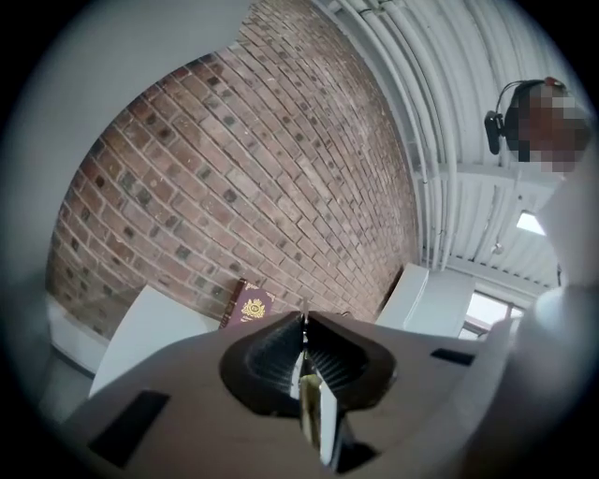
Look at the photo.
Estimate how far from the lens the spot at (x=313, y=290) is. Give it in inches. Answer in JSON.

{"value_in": 28.1}

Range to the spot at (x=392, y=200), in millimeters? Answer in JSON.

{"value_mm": 1001}

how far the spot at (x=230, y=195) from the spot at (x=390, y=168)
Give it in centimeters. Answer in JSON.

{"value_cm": 110.4}

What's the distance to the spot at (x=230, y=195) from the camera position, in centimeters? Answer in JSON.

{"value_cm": 41.3}

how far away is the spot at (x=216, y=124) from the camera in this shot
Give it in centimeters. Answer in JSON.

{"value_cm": 32.9}

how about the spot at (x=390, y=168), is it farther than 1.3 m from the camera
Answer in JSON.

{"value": false}

